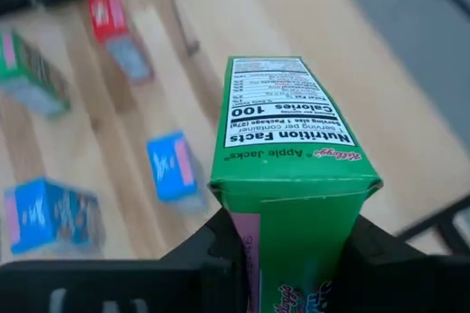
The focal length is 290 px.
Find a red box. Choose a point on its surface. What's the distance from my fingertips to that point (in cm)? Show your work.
Where the fingertips would meet: at (278, 201), depth ≈ 10.9 cm
Red box: at (112, 31), depth ≈ 39.1 cm
Ahead = object depth - fingertip depth = 39.1 - 10.9 = 28.2 cm
Right of the fingertips ≈ -19.5 cm
Down from the fingertips ≈ -18.0 cm
Distance = sqrt(ahead^2 + right^2 + down^2) = sqrt(28.2^2 + (-19.5)^2 + (-18.0)^2) = 38.7 cm
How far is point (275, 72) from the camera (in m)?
0.120
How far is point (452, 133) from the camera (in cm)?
47.1
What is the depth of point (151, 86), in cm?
50.4
